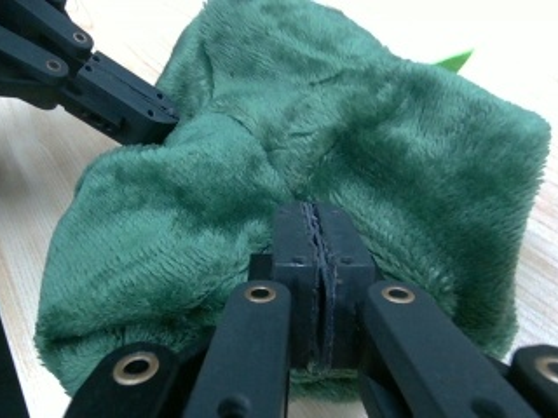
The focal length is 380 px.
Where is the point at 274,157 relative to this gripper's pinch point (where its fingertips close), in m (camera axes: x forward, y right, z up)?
(0.010, -0.009, 0.023)

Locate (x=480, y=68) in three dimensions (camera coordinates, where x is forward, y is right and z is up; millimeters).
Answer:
(191, 101, 71)

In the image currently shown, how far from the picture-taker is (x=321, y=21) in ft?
0.466

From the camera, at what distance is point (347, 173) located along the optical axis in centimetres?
12.0

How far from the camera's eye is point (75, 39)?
0.143 metres

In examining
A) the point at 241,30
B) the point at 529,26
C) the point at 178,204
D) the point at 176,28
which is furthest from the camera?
the point at 176,28

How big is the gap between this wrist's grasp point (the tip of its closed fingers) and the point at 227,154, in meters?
0.037

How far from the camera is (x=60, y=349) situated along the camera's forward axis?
91 millimetres

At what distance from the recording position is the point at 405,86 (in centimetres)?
12.2

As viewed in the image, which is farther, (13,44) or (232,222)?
(13,44)

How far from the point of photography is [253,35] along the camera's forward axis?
0.147 meters

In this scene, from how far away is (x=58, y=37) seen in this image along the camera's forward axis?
140 millimetres

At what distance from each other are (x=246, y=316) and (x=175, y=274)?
0.035 metres

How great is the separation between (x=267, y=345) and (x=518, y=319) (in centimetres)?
10.8

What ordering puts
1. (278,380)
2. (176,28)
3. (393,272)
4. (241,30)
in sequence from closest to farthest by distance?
(278,380) < (393,272) < (241,30) < (176,28)

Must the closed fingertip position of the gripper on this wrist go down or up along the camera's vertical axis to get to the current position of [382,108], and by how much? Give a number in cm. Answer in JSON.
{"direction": "up", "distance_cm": 3.9}

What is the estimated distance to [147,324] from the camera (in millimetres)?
92

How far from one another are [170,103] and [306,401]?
0.413ft

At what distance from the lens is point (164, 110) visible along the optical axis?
6.20 inches

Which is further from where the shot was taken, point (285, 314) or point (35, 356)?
point (35, 356)

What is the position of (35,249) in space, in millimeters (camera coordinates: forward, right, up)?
(185, -120, -20)

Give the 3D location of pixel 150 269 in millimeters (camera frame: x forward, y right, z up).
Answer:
(95, -32, -15)

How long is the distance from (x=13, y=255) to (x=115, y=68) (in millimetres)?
109

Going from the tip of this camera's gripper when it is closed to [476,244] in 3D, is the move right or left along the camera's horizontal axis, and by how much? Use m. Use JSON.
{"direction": "right", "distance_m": 0.043}

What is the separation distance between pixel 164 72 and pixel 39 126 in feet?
0.411

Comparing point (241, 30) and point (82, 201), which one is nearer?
point (82, 201)

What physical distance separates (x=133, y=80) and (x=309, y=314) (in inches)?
4.95
